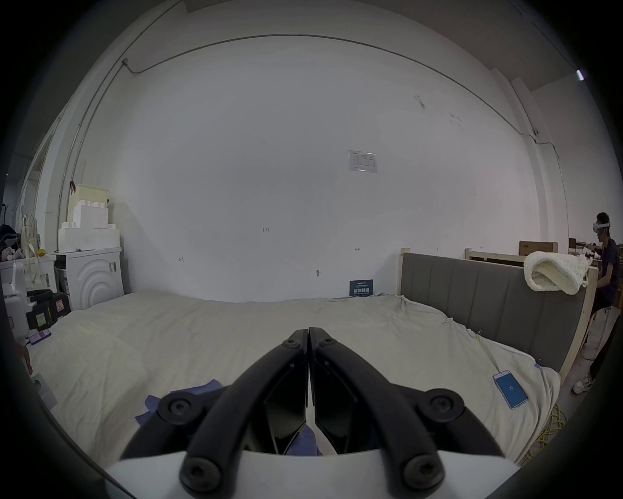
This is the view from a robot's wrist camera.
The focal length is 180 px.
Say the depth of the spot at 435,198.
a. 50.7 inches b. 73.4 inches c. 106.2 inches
a
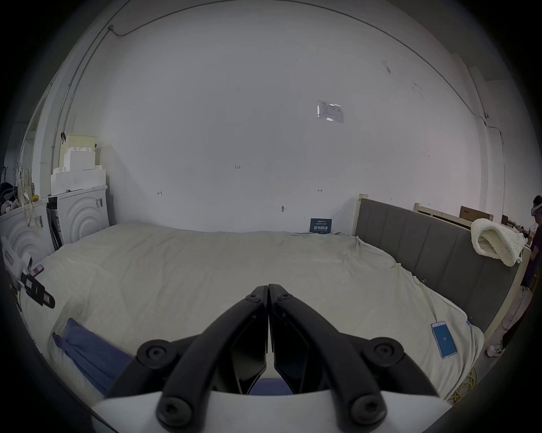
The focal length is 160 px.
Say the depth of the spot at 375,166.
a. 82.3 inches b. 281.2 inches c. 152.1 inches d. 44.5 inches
d
